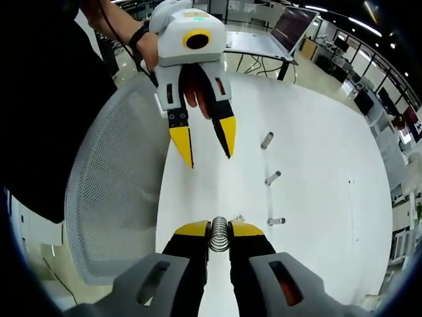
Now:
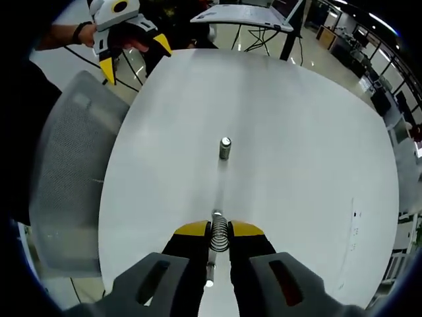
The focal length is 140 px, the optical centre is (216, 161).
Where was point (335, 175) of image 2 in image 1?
[329, 157]
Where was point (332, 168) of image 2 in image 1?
[326, 153]
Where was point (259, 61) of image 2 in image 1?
[266, 83]
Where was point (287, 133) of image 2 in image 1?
[294, 133]
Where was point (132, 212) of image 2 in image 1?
[200, 194]
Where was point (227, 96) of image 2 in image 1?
[253, 110]
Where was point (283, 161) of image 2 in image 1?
[296, 150]
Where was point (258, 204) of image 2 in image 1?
[288, 176]
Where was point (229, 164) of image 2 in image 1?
[266, 153]
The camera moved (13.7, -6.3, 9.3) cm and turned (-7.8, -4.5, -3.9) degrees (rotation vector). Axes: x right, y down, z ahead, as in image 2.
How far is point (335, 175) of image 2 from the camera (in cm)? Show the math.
Match in image 1: (329, 157)
Lens distortion: too large to triangulate
Estimated depth ≈ 22.8 cm
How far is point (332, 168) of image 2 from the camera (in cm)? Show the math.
Match in image 1: (326, 153)
Lens distortion: too large to triangulate
Estimated depth ≈ 23.3 cm
